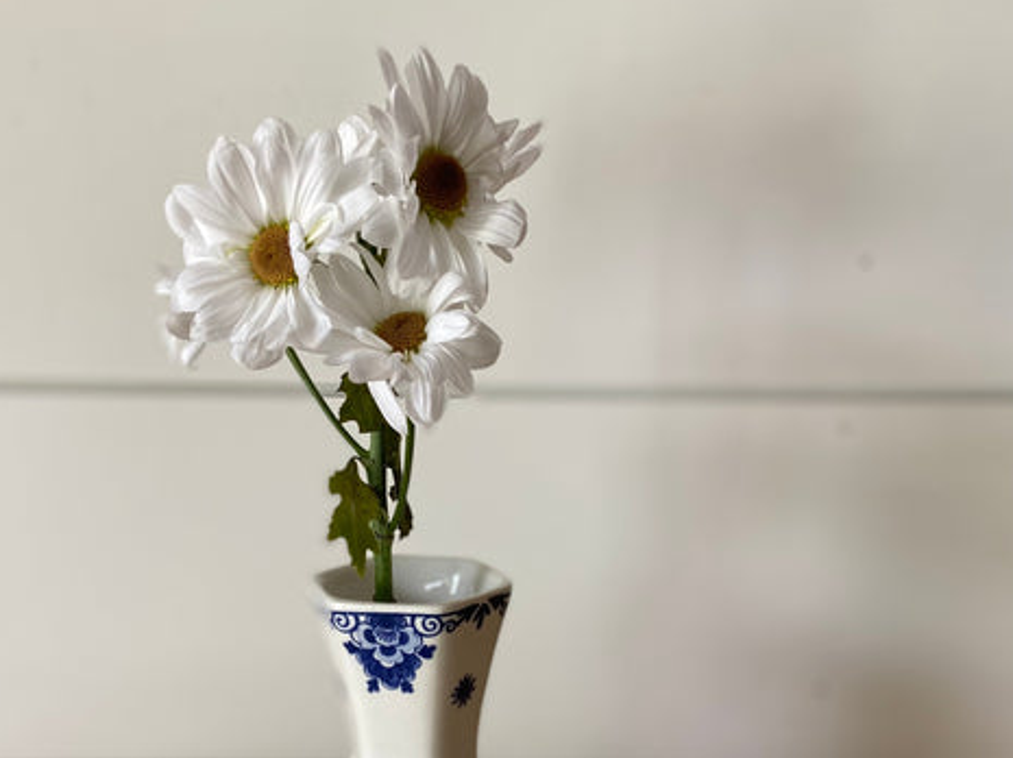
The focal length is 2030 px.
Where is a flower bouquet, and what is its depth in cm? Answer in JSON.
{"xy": [425, 626], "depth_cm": 53.2}
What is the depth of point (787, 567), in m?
0.72
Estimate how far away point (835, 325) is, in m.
0.70
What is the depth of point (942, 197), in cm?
69.2
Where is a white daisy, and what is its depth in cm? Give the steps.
Pixel: (264, 240)
Opposite edges: (192, 353), (319, 131)
Apparent size = √((319 - 192)² + (353 - 131)²) = 256 px
Real size ≈ 6.4 cm
Distance = focal length · real size / apparent size = 2030 · 6.4 / 256 = 50.8 cm
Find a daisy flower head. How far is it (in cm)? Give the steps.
Pixel: (445, 175)
Opposite edges: (425, 51), (478, 303)
Apparent size = √((478 - 425)² + (303 - 51)²) = 258 px
Real size ≈ 6.6 cm
Distance = focal length · real size / apparent size = 2030 · 6.6 / 258 = 51.9 cm
